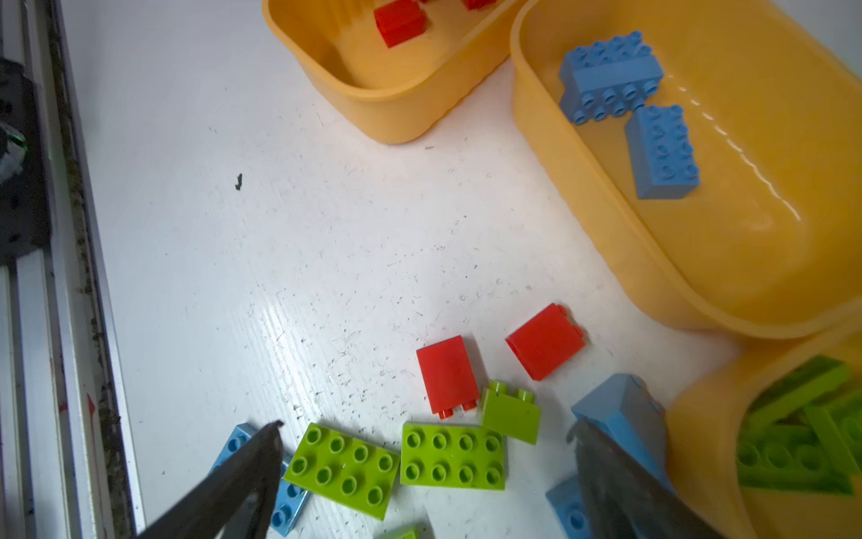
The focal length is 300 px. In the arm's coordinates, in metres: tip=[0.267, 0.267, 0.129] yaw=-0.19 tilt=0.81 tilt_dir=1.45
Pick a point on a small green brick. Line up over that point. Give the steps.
Small green brick: at (342, 468)
Where the gripper would land: (438, 406)
Offset right in the image ≈ -0.059 m
Offset up in the image ≈ -0.033 m
Image right, in the arm's axes = (cos(yaw), sin(yaw)) = (cos(-0.19), sin(-0.19)) = (0.982, -0.189)
Image up, in the arm's axes = (-sin(yaw), cos(yaw)) = (0.189, 0.982)
Move = offset right × image right + offset up × image up = -0.059 × (0.982, -0.189) + (-0.033) × (0.189, 0.982) = (-0.064, -0.021) m
Goal = tip + move = (0.267, 0.267) + (-0.064, -0.021) = (0.203, 0.246) m
Length of the move = √((-0.064)² + (-0.021)²) = 0.067 m
Lined up before moving (within 0.02 m)? 0.067 ≥ 0.02, so no
